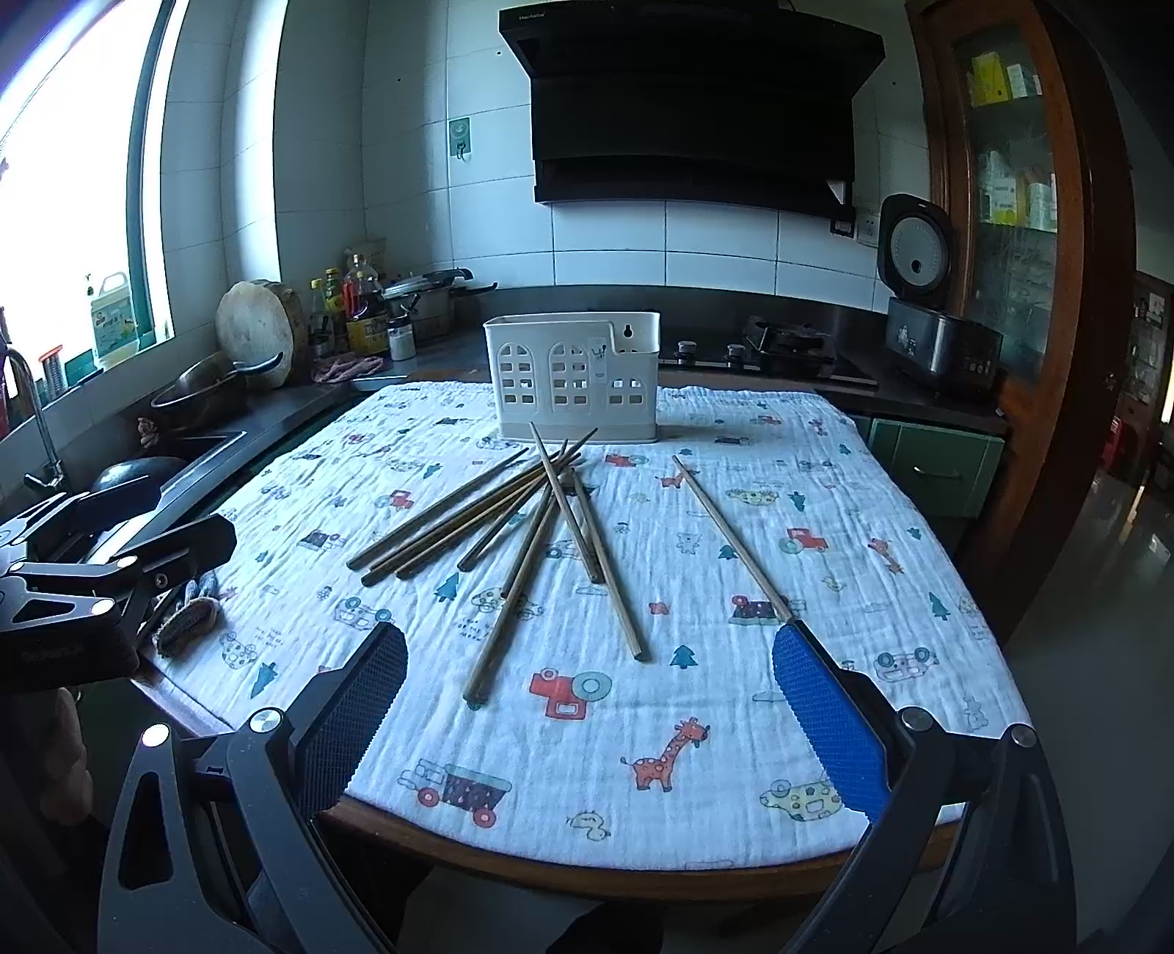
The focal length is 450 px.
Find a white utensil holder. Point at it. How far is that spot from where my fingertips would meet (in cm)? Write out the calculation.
Where the fingertips would meet: pixel (589, 624), depth ≈ 12.9 cm
White utensil holder: pixel (572, 372), depth ≈ 48.6 cm
Forward = object depth − fingertip depth = 48.6 − 12.9 = 35.7 cm
Right of the fingertips ≈ -1.5 cm
Down from the fingertips ≈ -17.7 cm
Total distance = √(forward² + right² + down²) = √(35.7² + (-1.5)² + (-17.7)²) = 39.9 cm
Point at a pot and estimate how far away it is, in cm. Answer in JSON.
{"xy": [205, 395], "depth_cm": 73.0}
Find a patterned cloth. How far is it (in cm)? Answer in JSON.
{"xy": [679, 759], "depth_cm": 20.1}
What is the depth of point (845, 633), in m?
0.261
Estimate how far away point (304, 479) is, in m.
0.483
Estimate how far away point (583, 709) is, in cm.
23.2
